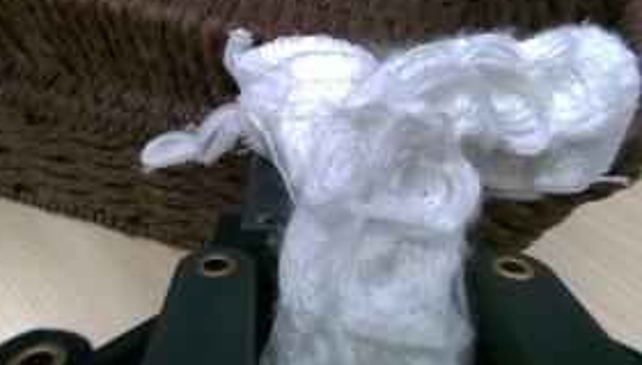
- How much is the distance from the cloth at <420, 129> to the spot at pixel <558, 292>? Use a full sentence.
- The distance of the cloth at <420, 129> from the spot at pixel <558, 292> is about 1.1 inches.
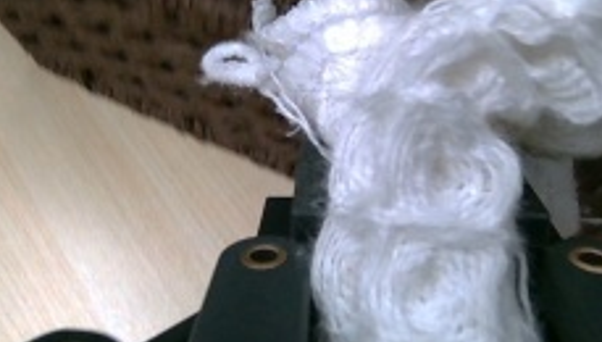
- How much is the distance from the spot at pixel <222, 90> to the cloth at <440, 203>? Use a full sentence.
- The distance of the spot at pixel <222, 90> from the cloth at <440, 203> is about 3.7 inches.
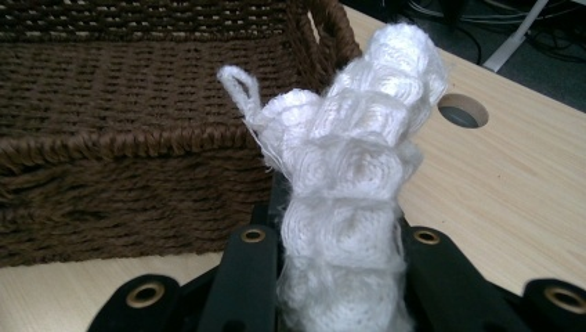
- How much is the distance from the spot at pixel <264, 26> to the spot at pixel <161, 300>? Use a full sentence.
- The distance of the spot at pixel <264, 26> from the spot at pixel <161, 300> is about 13.3 inches.
